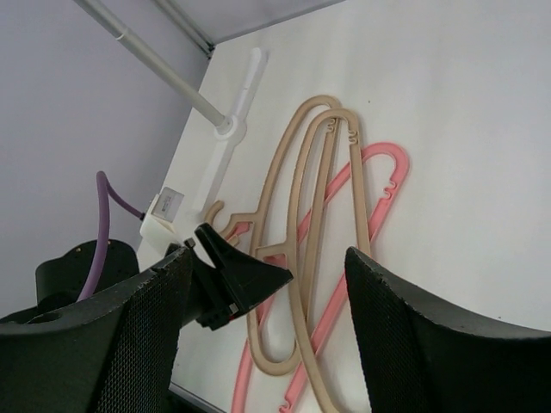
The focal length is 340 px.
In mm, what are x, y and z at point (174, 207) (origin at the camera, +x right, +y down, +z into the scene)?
(-109, -2, 364)

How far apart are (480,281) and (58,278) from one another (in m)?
0.37

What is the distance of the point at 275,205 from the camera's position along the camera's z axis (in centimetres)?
52.2

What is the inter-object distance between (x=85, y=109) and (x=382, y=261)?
615 millimetres

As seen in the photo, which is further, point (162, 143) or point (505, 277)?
point (162, 143)

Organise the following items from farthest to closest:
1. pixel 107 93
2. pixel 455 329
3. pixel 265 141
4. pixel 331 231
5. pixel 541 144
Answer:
pixel 107 93, pixel 265 141, pixel 331 231, pixel 541 144, pixel 455 329

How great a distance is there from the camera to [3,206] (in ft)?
1.83

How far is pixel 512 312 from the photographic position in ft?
1.02

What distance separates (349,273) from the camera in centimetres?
13.9

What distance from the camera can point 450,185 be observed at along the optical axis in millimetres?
387

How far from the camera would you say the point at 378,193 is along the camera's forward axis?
1.422ft

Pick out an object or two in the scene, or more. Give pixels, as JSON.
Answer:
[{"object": "beige hangers", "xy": [297, 172]}]

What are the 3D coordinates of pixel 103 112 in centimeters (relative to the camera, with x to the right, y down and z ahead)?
(-34.9, -19.7, 68.1)

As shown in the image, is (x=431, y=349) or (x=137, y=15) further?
(x=137, y=15)

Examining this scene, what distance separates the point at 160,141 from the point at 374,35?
1.668ft

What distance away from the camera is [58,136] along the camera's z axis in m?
0.62

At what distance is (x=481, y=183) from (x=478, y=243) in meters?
0.07

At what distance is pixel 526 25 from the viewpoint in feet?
1.35
